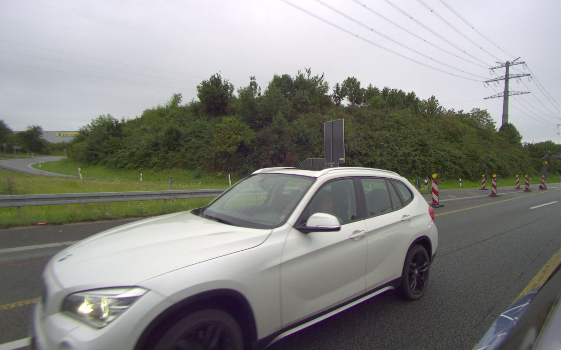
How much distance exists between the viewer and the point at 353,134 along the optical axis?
125 ft

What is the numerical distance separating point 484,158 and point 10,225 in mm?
58057

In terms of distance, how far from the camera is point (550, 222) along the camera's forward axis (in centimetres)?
882

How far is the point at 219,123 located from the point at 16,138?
7404 cm

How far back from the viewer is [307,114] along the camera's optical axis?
140ft

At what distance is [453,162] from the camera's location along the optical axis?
4076 cm

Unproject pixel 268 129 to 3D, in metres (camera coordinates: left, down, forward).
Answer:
(1.10, -5.12, 36.30)

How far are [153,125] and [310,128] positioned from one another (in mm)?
23643

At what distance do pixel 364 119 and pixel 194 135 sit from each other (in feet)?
83.4

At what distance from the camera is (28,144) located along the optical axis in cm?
7924

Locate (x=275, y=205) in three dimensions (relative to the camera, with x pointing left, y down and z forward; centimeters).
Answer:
(2, 45, 401)

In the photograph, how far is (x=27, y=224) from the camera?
7665 millimetres

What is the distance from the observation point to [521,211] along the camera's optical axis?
36.6 feet

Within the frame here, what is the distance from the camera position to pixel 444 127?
53.8m

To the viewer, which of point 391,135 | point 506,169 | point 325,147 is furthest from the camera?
point 506,169

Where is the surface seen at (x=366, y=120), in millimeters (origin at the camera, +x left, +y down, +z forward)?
(-13653, -7494, 44256)

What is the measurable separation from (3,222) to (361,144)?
33438 millimetres

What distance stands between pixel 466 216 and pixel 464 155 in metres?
40.8

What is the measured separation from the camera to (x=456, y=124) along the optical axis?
52.9 metres

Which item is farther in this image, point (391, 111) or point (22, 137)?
point (22, 137)

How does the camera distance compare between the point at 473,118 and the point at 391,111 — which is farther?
the point at 473,118

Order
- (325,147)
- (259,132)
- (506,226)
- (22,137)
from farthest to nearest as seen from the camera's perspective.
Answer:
(22,137)
(259,132)
(325,147)
(506,226)

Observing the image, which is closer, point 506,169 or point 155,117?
point 155,117
